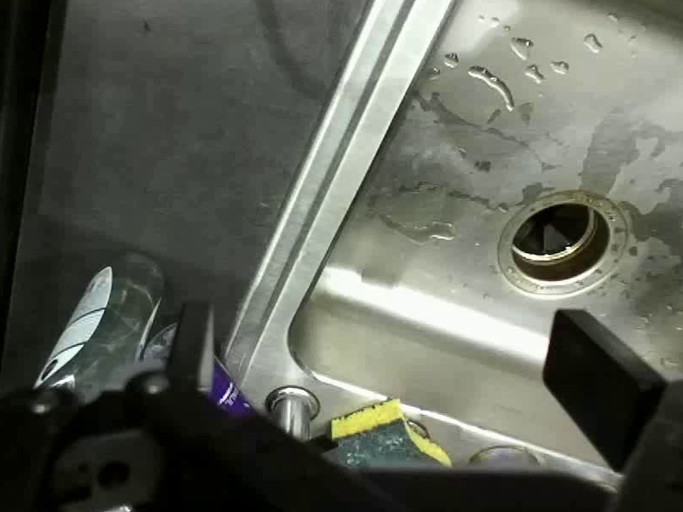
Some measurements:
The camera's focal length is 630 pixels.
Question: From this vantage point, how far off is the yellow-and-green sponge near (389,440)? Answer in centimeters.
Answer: around 51.8 cm

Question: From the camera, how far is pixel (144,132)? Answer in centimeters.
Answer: around 41.8 cm

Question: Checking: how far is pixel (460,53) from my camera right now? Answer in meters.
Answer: around 0.458 m

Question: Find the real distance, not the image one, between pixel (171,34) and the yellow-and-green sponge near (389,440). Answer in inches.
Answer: around 13.8 in

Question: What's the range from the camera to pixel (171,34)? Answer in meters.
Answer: around 0.381 m

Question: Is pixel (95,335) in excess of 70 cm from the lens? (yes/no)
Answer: no

